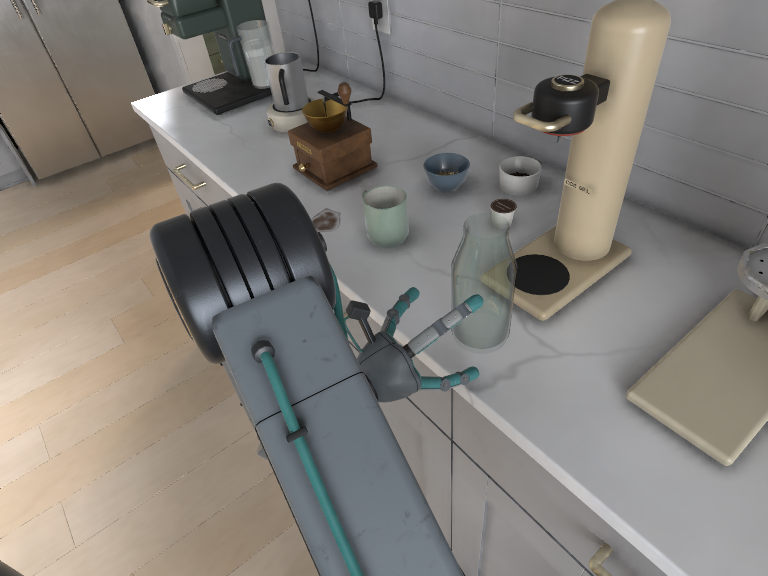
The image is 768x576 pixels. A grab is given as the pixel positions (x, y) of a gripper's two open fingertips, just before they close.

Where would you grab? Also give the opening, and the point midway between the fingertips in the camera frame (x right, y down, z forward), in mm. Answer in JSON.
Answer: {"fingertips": [[496, 184], [540, 186]], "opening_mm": 90, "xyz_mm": [285, -217, 1093]}

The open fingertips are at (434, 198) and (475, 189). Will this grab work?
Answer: No

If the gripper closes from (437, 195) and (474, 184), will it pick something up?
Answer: No

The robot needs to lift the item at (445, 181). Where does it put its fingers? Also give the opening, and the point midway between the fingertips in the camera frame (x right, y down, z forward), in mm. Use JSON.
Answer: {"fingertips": [[429, 189], [471, 182]], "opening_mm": 90, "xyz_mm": [142, -218, 1100]}

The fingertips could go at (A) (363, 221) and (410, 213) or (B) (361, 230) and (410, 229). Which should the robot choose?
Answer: A

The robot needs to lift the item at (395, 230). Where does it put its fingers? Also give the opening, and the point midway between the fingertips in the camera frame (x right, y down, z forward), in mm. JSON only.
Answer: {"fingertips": [[363, 221], [410, 215]], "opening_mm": 90, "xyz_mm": [6, -130, 966]}

